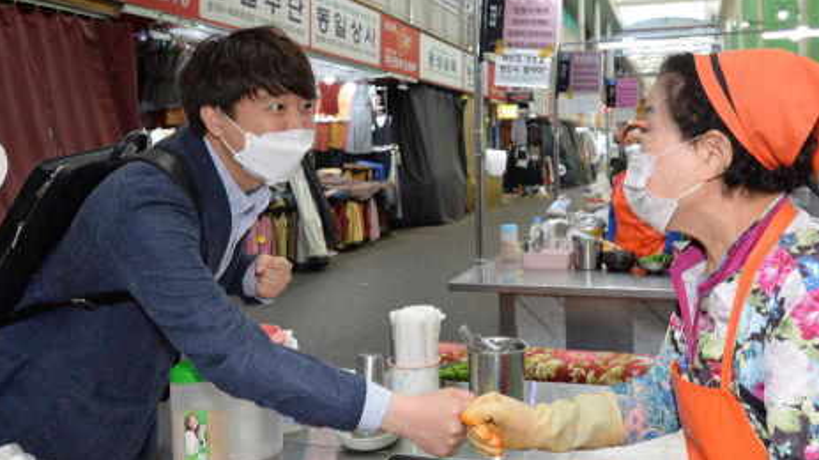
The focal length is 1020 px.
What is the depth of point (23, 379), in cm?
176.4
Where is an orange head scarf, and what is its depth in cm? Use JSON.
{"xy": [775, 101], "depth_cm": 140.2}
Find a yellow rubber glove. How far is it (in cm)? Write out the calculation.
Position in the image: (543, 423)
Edges: (466, 425), (621, 421)
Span in the image = √((621 − 466)² + (425 − 421)²) = 155 px
Physical span ≈ 27.4 cm
Distance = focal length × physical span ÷ span in the image = 1020 × 27.4 ÷ 155 = 180.3 cm
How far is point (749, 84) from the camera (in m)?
1.423
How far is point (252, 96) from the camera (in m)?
1.866
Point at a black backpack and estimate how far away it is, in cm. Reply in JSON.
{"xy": [46, 232], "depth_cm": 171.9}
